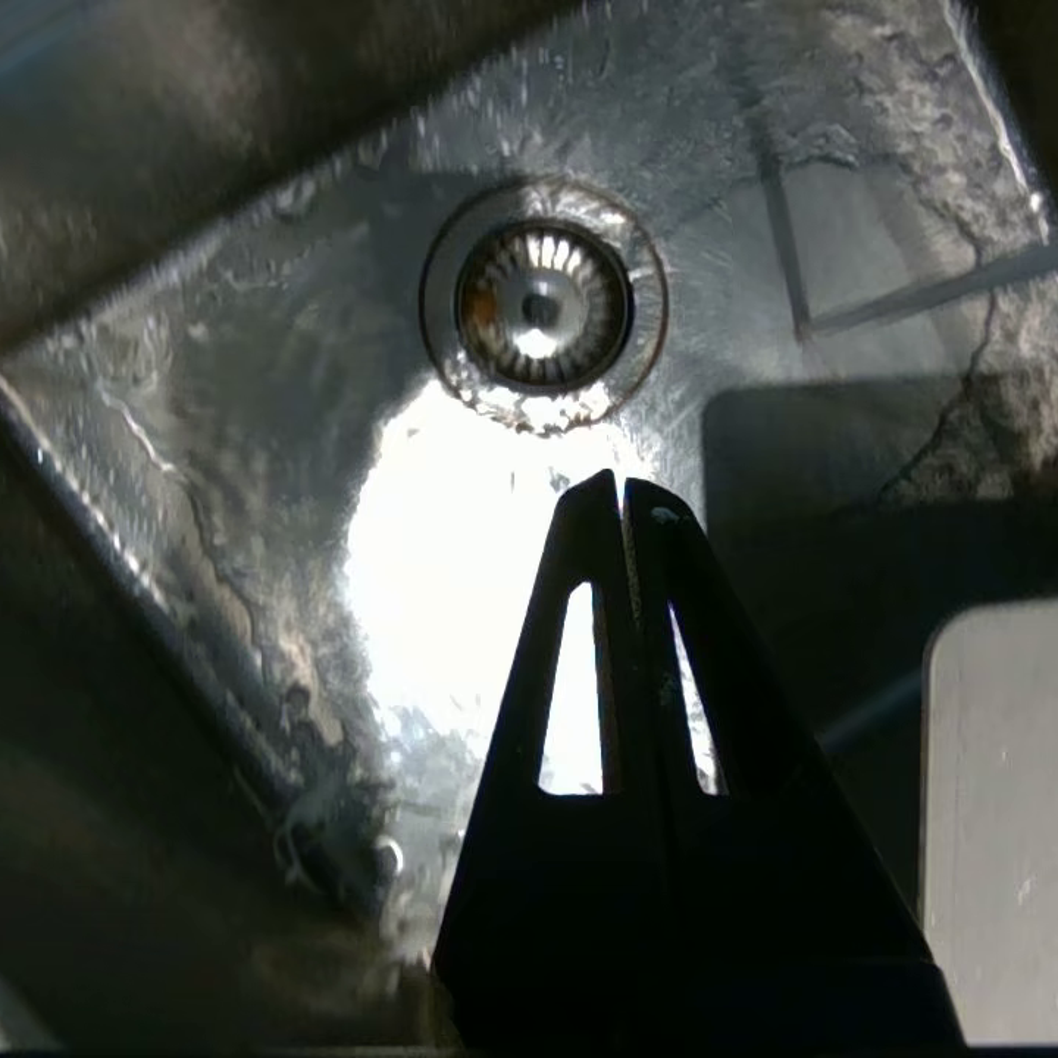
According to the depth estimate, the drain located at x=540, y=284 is 42 cm from the camera.
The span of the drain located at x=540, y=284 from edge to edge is 11 cm.
